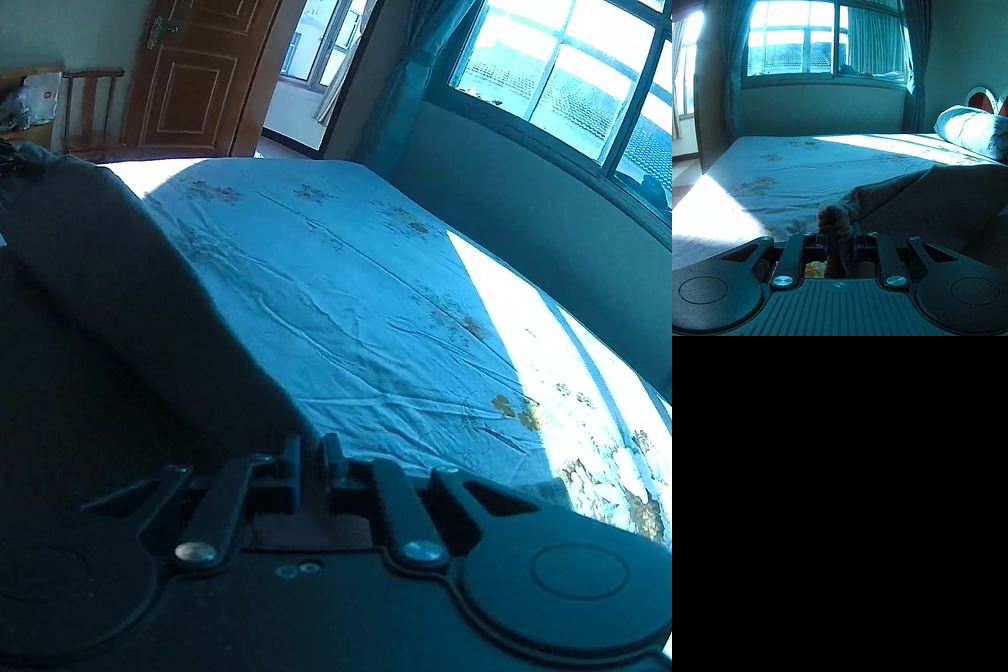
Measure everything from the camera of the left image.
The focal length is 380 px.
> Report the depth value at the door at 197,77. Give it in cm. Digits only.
169.7
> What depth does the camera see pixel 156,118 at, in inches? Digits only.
67.0
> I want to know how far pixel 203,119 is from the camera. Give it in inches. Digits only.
75.5
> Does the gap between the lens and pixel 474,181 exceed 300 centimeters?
No.
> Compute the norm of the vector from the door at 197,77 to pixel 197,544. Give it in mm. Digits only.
2334
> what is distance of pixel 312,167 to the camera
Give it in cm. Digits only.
103.7
